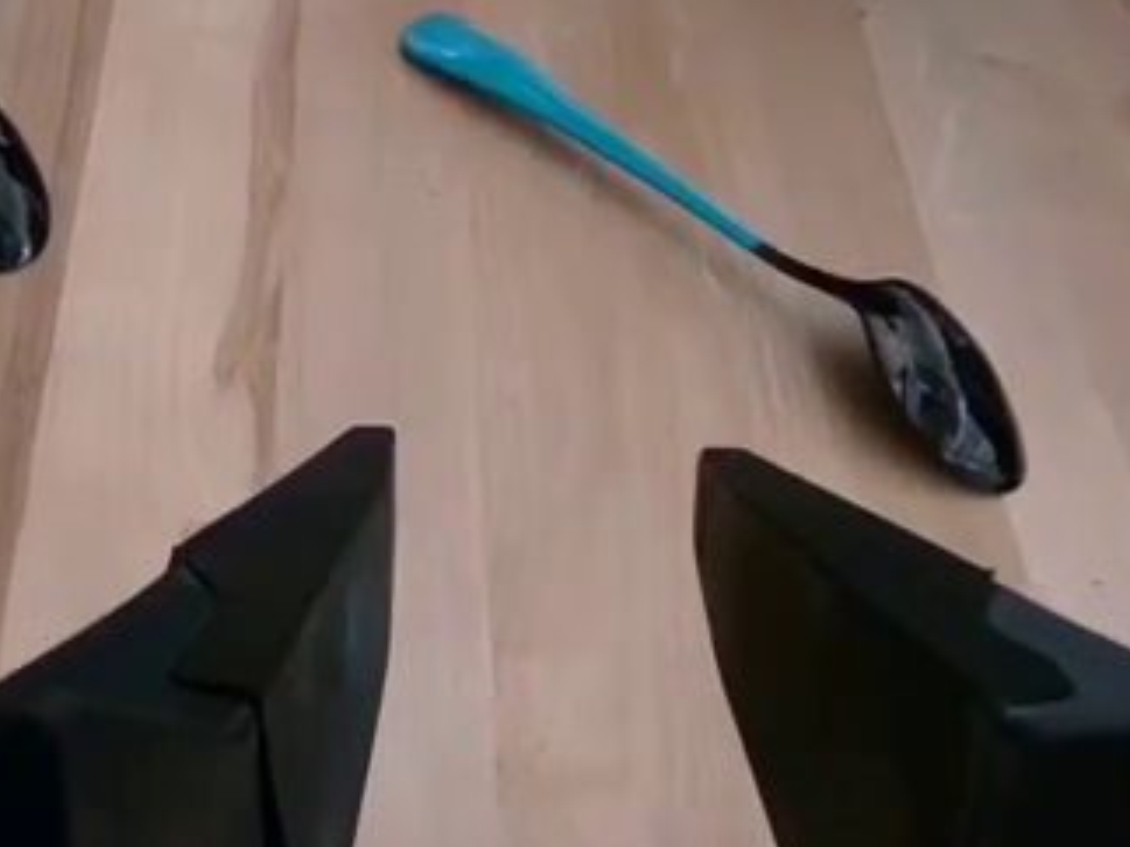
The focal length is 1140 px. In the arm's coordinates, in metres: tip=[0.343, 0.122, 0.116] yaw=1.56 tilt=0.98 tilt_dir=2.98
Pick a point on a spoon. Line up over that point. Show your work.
Spoon: pixel (942, 383)
Where the gripper would land: (350, 739)
Error right in the picture ≈ 0.145 m
Error up in the picture ≈ 0.091 m
Picture right, in the arm's axes = (cos(yaw), sin(yaw)) = (cos(1.56), sin(1.56)) = (0.011, 1.000)
Picture up, in the arm's axes = (-sin(yaw), cos(yaw)) = (-1.000, 0.011)
Move = error right · picture right + error up · picture up = 0.145 · (0.011, 1.000) + 0.091 · (-1.000, 0.011) = (-0.089, 0.146) m
Goal = tip + move = (0.343, 0.122) + (-0.089, 0.146) = (0.254, 0.268) m
Distance to move = √((-0.089)² + 0.146²) = 0.171 m
Lined up before moving (within 0.02 m)? 0.171 ≥ 0.02, so no
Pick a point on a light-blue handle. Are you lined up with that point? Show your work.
Light-blue handle: pixel (446, 47)
Where the gripper would land: (350, 739)
Error right in the picture ≈ 0.014 m
Error up in the picture ≈ 0.172 m
Picture right, in the arm's axes = (cos(yaw), sin(yaw)) = (cos(1.56), sin(1.56)) = (0.011, 1.000)
Picture up, in the arm's axes = (-sin(yaw), cos(yaw)) = (-1.000, 0.011)
Move = error right · picture right + error up · picture up = 0.014 · (0.011, 1.000) + 0.172 · (-1.000, 0.011) = (-0.172, 0.016) m
Goal = tip + move = (0.343, 0.122) + (-0.172, 0.016) = (0.171, 0.138) m
Distance to move = √((-0.172)² + 0.016²) = 0.173 m
Lined up (within 0.02 m)? 0.173 ≥ 0.02, so no
